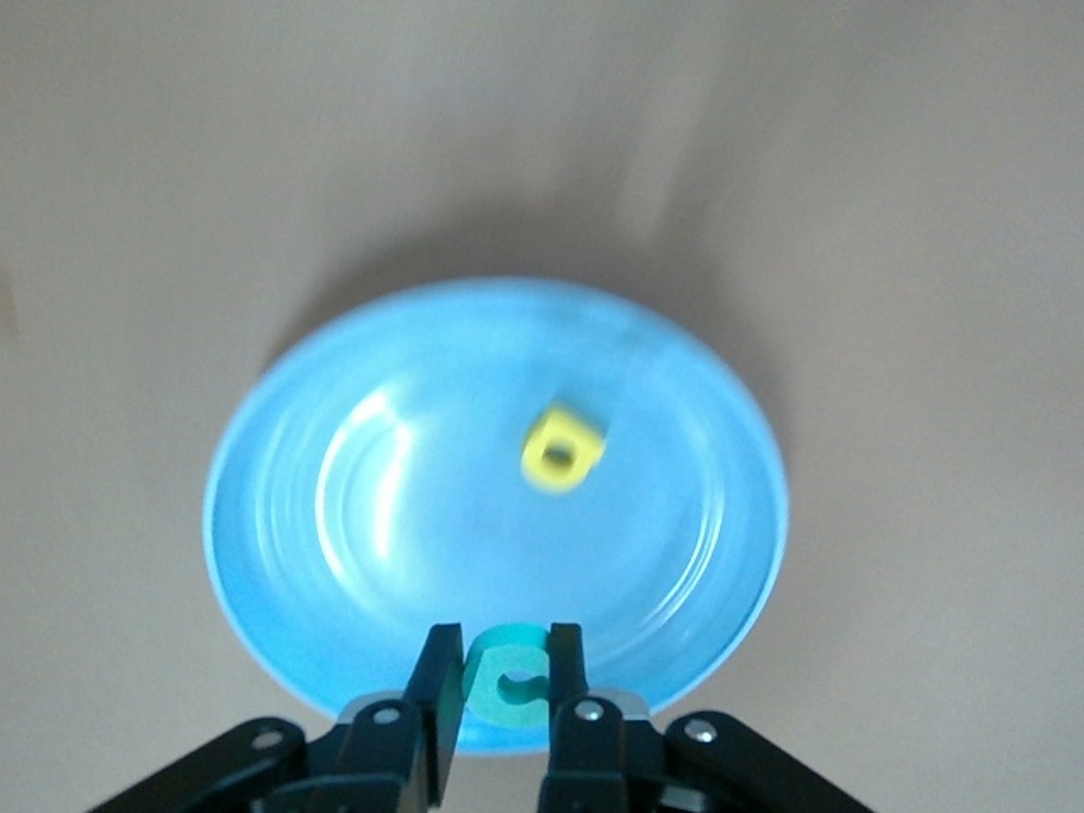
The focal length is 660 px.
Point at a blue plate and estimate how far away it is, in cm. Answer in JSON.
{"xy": [375, 512], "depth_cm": 23.2}
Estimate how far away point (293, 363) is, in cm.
18.9
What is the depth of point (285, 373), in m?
0.19
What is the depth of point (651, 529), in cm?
24.1
